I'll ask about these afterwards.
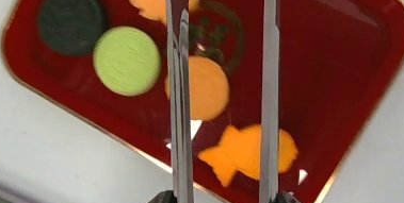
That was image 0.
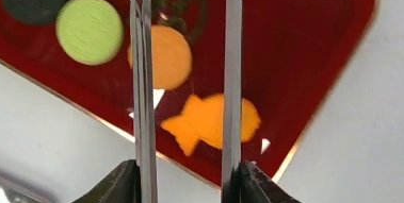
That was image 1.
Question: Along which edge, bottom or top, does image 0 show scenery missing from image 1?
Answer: Top.

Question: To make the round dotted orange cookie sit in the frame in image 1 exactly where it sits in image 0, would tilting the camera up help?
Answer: Yes.

